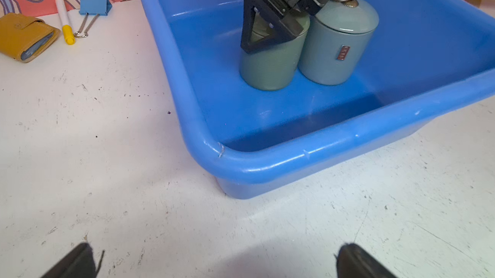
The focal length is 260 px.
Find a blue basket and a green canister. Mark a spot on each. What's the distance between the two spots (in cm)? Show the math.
Blue basket: at (443, 56), depth ≈ 27.4 cm
Green canister: at (344, 25), depth ≈ 29.8 cm
Difference in the image plane ≈ 10.2 cm
Depth difference = 29.8 - 27.4 = 2.4 cm
Straight-line distance = √(difference in the image plane² + depth difference²) = √(10.2² + 2.4²) = 10.5 cm
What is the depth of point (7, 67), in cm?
38.8
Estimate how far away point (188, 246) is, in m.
0.239
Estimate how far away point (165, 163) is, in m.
0.291
